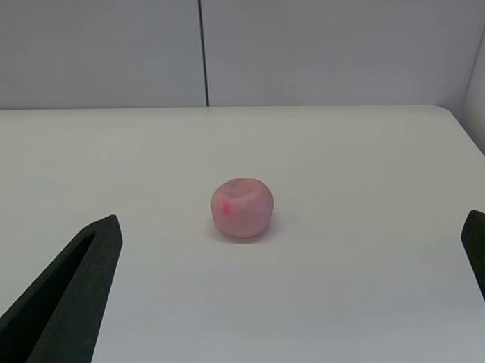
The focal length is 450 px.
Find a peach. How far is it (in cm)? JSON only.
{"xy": [242, 207], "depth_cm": 40.2}
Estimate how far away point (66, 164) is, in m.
0.569
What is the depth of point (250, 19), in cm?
61.2
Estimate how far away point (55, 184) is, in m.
0.529
